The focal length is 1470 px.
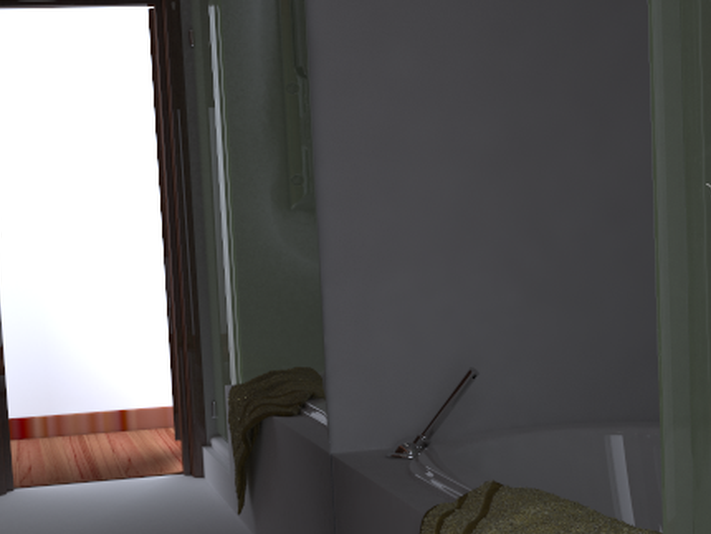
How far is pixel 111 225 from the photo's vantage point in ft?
11.0

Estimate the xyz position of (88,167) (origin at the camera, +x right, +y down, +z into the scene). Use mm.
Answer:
(-604, -223, 3341)

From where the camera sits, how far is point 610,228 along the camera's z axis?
3.66 metres

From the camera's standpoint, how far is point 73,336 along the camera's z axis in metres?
3.34

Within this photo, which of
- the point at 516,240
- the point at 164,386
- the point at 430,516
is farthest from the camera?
the point at 516,240

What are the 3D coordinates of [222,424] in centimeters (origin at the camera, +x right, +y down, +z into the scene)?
(-31, 37, 342)

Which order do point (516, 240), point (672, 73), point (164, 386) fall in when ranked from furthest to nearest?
1. point (516, 240)
2. point (164, 386)
3. point (672, 73)

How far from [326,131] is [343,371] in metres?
0.57

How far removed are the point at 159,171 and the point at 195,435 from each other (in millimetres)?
617

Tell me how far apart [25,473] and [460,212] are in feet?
3.94

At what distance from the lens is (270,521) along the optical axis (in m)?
3.45

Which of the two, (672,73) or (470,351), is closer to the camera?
(672,73)

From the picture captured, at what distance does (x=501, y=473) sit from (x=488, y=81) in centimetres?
95

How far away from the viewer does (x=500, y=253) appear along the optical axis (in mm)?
3598

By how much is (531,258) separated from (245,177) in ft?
2.42

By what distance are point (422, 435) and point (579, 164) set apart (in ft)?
2.62

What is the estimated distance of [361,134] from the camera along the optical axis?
3.51 metres

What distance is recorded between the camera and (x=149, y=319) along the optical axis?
11.1 feet

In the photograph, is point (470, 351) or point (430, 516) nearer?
point (430, 516)

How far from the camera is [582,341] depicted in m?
3.65

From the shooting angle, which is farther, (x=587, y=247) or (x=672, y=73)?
(x=587, y=247)

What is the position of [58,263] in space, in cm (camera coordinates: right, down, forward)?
(-67, -1, 333)

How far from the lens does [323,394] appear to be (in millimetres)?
3476
